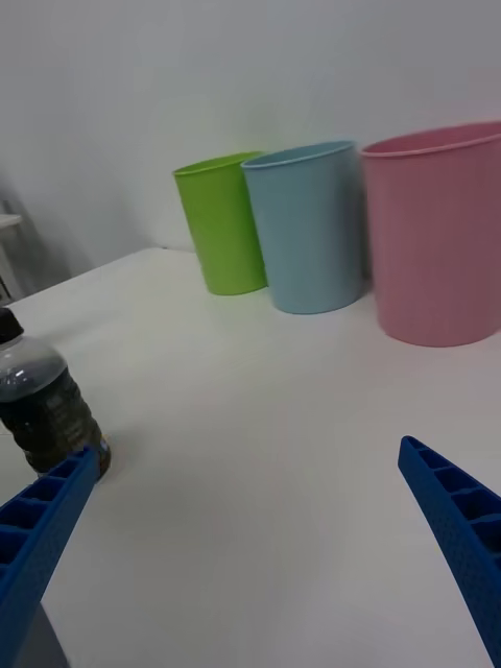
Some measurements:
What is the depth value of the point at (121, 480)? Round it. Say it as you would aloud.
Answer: thirty-nine centimetres
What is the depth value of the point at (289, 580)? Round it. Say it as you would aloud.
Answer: twenty-eight centimetres
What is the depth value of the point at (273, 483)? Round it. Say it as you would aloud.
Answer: thirty-six centimetres
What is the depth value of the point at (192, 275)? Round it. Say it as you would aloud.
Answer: ninety centimetres
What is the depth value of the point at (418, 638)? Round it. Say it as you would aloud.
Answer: twenty-three centimetres
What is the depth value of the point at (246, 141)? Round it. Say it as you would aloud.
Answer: seventy-six centimetres
